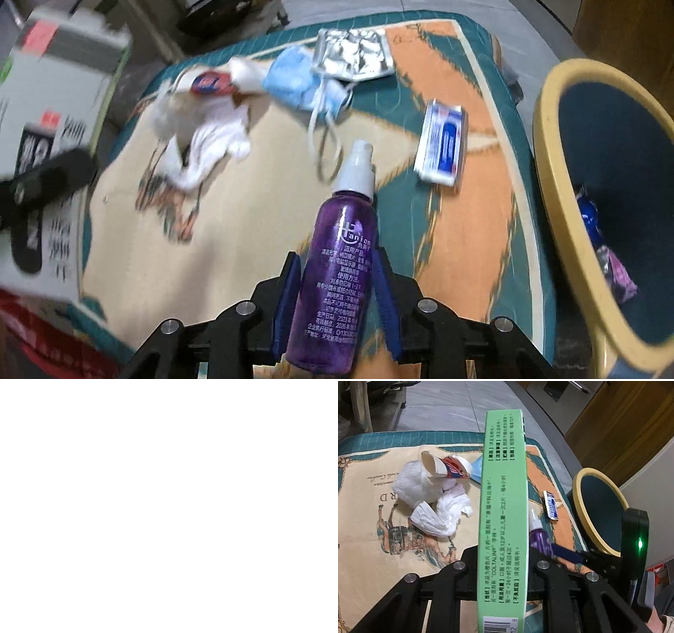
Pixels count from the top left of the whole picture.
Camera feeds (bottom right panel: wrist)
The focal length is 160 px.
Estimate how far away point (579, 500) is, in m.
0.30
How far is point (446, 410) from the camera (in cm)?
75.1
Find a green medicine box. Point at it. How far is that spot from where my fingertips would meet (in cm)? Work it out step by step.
Where the fingertips would meet: at (499, 538), depth ≈ 13.1 cm
Green medicine box: at (503, 508), depth ≈ 5.9 cm
Forward = object depth − fingertip depth = 5.9 − 13.1 = -7.2 cm
Right of the fingertips ≈ 0.2 cm
Down from the fingertips ≈ -3.0 cm
Distance = √(forward² + right² + down²) = √((-7.2)² + 0.2² + (-3.0)²) = 7.8 cm
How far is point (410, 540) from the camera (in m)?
0.19
